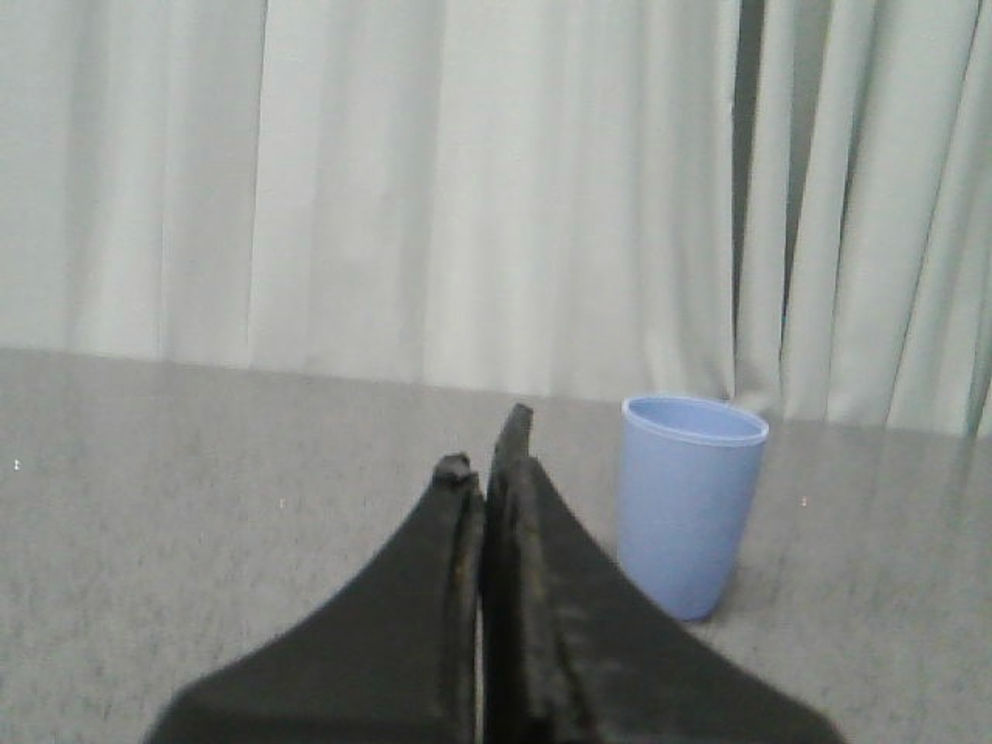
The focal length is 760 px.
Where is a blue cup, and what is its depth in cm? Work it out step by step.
Position in the image: (690, 461)
Endpoints: (619, 504), (747, 512)
Span in the image = √((747 - 619)² + (512 - 504)²) = 128 px
Actual span ≈ 6.7 cm
Depth = focal length × actual span / span in the image = 760 × 6.7 / 128 = 39.8 cm
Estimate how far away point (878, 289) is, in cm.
82.0
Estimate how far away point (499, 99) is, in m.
0.767
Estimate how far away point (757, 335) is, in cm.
82.1
